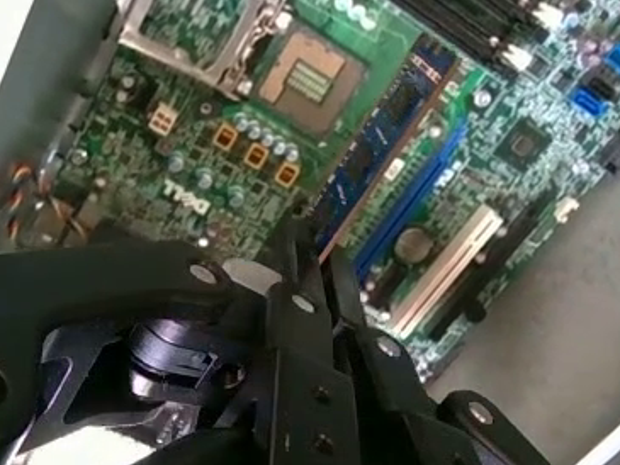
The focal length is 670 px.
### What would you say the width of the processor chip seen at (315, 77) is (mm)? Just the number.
41

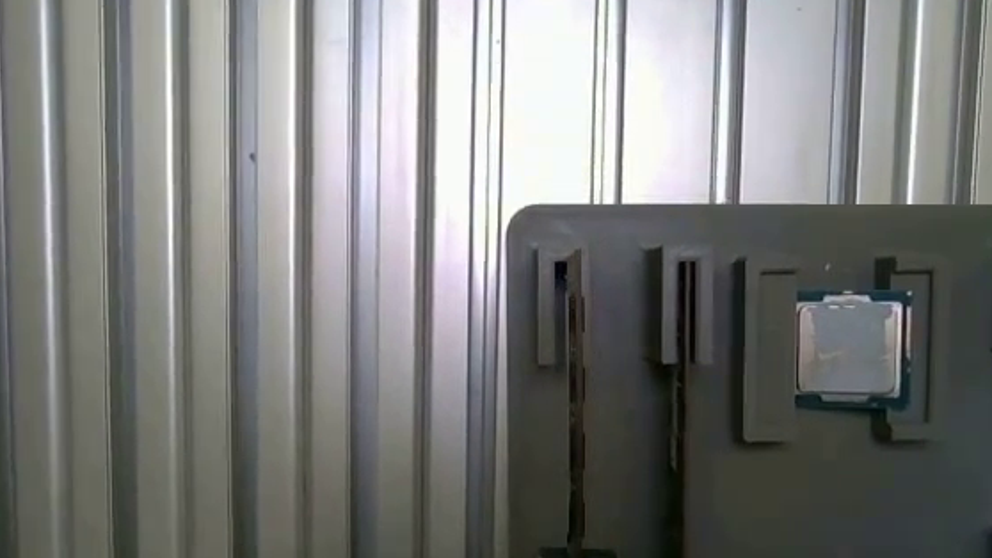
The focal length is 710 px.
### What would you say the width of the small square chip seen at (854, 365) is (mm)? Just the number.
34

